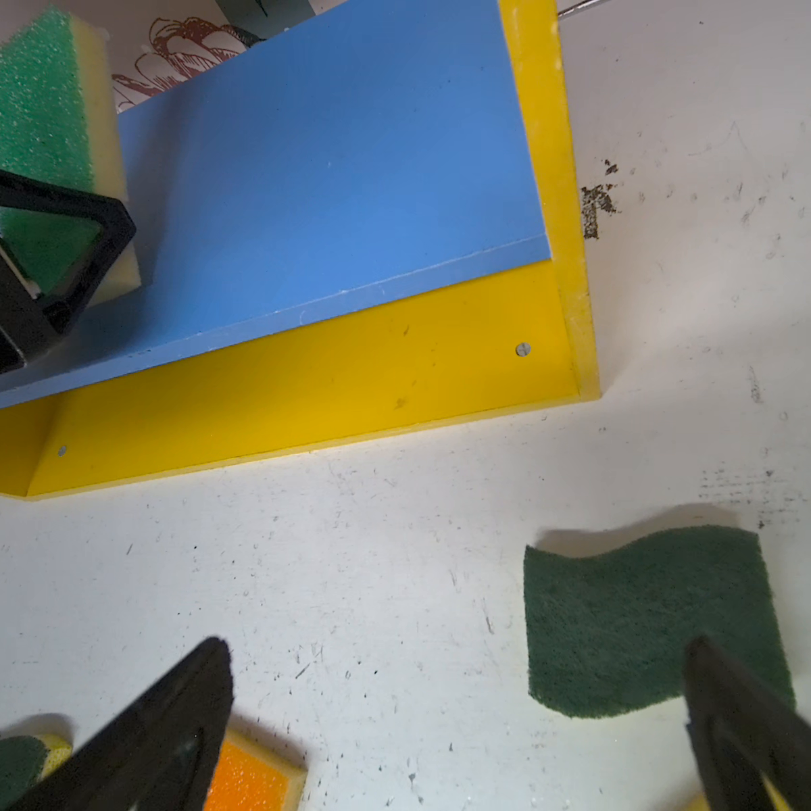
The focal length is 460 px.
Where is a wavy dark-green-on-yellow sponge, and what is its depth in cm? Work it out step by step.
Location: (619, 609)
Endpoints: (526, 629), (774, 614)
Size in the image = √((774 − 526)² + (629 − 614)²) = 248 px
True size ≈ 10.8 cm
Depth = focal length × true size / size in the image = 460 × 10.8 / 248 = 20.0 cm
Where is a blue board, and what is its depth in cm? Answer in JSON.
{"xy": [331, 178], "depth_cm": 20.9}
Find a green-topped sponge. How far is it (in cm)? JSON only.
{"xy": [42, 86], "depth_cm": 20.4}
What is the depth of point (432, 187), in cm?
18.5
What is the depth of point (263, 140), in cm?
24.1
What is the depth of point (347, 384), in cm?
33.2
